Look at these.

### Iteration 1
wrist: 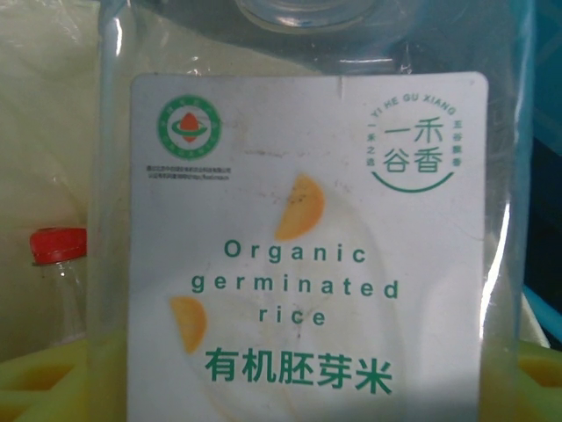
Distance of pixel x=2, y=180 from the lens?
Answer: Looks like 15 cm.
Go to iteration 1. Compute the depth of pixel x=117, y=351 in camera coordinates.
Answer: The camera is 6 cm from pixel x=117, y=351.
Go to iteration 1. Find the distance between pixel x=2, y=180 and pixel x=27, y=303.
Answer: Straight line: 8 cm.

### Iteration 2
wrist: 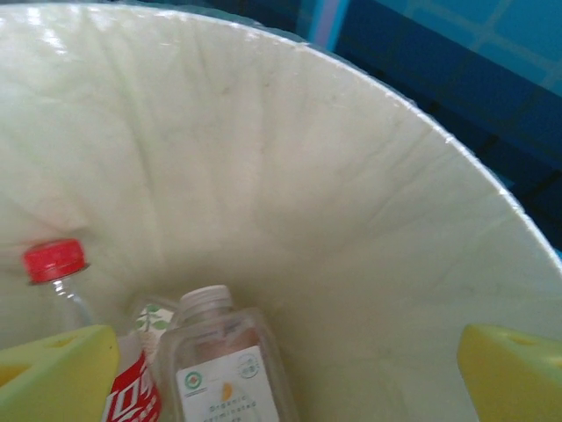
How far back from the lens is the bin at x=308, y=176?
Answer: Estimated at 16 cm.
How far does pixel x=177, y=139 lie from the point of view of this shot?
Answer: Around 16 cm.
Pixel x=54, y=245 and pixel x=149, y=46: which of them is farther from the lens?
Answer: Pixel x=54, y=245 is more distant.
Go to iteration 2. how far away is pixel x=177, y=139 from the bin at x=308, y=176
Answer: 6 cm
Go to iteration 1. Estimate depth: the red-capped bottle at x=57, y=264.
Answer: The depth is 19 cm.
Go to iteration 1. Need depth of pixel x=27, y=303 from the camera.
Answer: Estimated at 19 cm.
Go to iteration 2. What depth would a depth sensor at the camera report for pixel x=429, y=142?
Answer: That's 11 cm.
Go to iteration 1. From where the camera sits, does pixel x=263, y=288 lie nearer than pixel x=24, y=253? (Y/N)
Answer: Y
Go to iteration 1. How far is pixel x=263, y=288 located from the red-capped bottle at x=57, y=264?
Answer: That's roughly 18 cm.
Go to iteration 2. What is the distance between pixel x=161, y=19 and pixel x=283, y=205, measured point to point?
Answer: ~10 cm
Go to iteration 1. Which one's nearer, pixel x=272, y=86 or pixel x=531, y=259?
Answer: It's pixel x=272, y=86.
